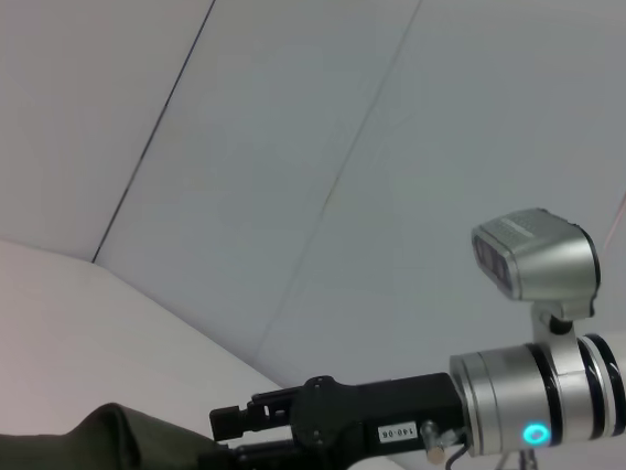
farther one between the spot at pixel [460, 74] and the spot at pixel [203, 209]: The spot at pixel [203, 209]
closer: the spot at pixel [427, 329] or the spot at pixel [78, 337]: The spot at pixel [78, 337]
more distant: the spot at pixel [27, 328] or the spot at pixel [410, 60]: The spot at pixel [410, 60]
